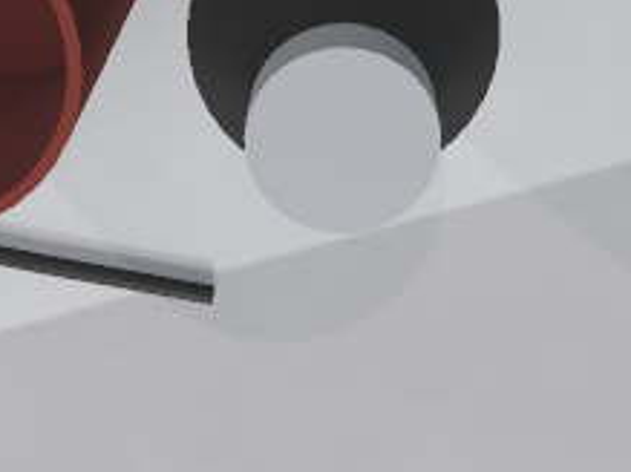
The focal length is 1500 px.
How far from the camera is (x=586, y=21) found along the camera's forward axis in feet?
1.340

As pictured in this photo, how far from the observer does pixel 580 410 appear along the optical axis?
457 millimetres

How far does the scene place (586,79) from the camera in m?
0.415

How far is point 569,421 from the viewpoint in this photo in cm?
45.9

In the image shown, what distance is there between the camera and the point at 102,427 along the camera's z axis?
1.518ft

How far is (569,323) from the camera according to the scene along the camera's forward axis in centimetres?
44.5

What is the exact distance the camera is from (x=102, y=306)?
44.6 cm

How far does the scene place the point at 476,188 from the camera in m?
0.428

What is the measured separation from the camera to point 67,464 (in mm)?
468
